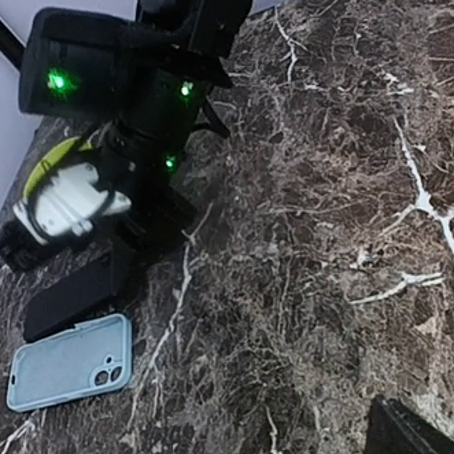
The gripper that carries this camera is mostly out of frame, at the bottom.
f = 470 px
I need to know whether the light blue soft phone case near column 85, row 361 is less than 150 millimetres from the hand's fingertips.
No

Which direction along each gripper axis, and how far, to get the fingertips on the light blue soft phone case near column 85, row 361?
78 millimetres to the left, 233 millimetres down and 254 millimetres forward

